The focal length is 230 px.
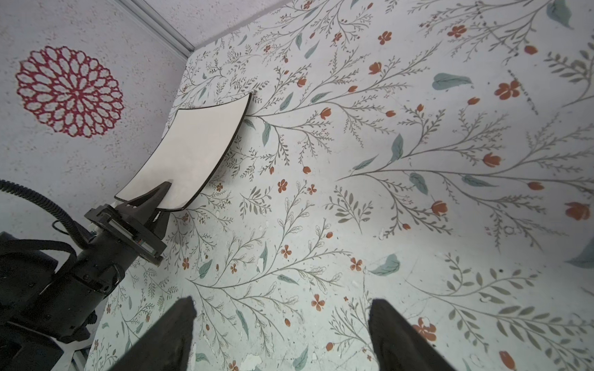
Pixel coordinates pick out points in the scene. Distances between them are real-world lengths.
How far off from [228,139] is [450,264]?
32.0cm

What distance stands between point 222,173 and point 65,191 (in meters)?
0.358

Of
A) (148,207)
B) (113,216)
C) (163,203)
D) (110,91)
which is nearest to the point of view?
(113,216)

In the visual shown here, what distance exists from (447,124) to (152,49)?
678 mm

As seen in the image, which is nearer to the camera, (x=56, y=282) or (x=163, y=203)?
(x=56, y=282)

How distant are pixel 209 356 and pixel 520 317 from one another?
12.33 inches

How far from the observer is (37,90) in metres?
0.404

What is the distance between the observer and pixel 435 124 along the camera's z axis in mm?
230

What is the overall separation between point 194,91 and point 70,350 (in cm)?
59.4

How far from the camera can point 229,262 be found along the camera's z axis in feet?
1.041

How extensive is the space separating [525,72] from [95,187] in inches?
27.78

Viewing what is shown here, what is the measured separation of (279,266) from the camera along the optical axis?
0.276 m

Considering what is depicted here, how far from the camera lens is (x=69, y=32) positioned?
439mm

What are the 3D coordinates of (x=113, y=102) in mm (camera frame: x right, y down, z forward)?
(-427, -181, 506)

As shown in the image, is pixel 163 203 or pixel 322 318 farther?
pixel 163 203

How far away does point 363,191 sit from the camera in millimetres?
248

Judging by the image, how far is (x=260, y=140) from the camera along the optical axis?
353 mm

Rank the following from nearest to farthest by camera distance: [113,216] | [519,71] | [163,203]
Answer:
[519,71] < [113,216] < [163,203]

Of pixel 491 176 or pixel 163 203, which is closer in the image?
pixel 491 176

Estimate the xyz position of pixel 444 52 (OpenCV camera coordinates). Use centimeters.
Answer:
(15.0, -12.8, 24.5)

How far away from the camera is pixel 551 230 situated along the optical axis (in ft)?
0.564

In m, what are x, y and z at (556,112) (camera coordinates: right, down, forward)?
(0.197, -0.052, 0.188)

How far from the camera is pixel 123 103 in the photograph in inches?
20.57
